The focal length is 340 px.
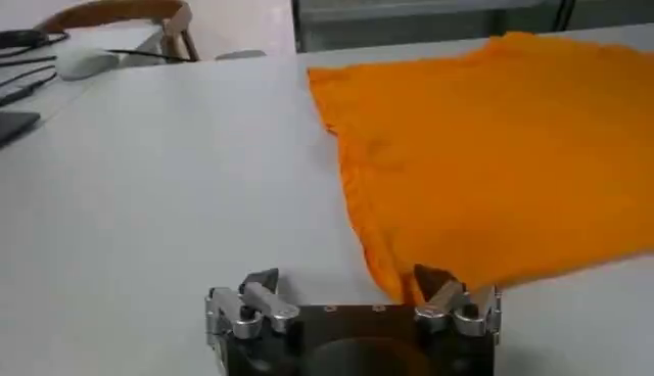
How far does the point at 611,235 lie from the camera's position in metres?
0.24

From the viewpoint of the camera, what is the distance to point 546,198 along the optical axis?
27.8cm

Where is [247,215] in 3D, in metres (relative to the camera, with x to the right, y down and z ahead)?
(-0.068, 0.019, 0.285)

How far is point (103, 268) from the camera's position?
0.810ft

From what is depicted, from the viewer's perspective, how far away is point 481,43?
62.4 centimetres

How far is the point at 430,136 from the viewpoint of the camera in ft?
1.20

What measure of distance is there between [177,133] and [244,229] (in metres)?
0.20

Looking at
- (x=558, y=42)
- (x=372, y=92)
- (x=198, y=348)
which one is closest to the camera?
(x=198, y=348)

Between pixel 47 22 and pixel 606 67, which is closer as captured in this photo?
pixel 606 67

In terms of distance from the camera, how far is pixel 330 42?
1.59 meters

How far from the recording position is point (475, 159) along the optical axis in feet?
1.07

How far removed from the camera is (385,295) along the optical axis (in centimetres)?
21.8

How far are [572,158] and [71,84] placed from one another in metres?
0.73

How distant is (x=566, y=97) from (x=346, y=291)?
1.315 feet

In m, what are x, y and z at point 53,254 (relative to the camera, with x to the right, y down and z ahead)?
(-0.214, 0.049, 0.260)

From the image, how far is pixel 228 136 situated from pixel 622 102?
474 millimetres

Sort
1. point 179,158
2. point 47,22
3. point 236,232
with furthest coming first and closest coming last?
point 47,22 → point 179,158 → point 236,232

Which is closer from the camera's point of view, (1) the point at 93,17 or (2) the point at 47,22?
(2) the point at 47,22

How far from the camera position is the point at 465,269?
22.7 cm

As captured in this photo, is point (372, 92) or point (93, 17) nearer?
point (372, 92)

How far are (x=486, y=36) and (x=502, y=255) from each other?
1.73 metres

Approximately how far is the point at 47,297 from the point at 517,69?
2.002ft

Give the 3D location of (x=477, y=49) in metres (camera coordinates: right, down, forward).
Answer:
(0.262, -0.250, 0.587)
